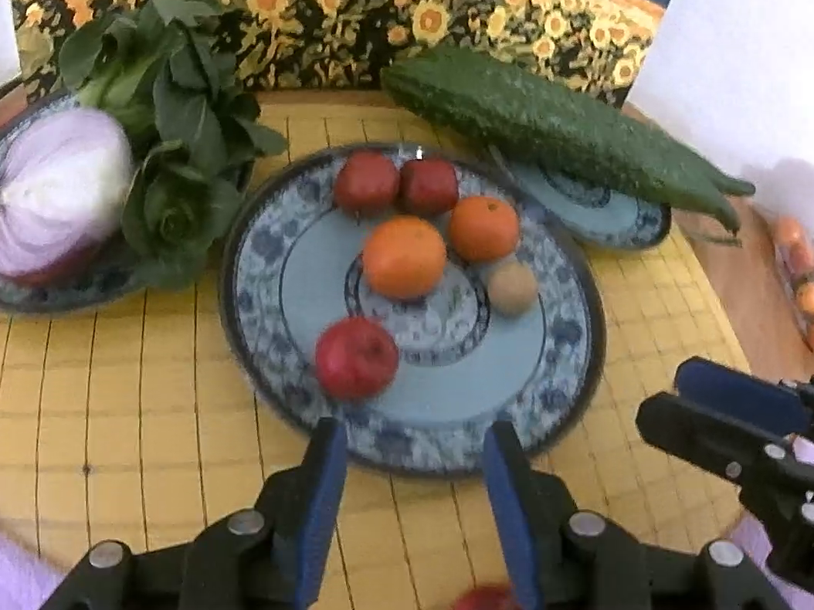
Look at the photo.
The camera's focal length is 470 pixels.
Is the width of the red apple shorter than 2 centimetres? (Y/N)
N
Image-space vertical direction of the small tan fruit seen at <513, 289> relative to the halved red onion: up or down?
down
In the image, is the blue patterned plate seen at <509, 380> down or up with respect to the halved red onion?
down
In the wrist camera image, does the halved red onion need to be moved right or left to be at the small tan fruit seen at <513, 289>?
right
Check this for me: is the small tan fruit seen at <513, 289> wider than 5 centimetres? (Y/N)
N
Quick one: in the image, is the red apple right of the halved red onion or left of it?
right
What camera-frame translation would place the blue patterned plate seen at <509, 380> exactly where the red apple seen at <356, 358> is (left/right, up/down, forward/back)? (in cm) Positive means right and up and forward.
-6.2, 1.4, -4.1
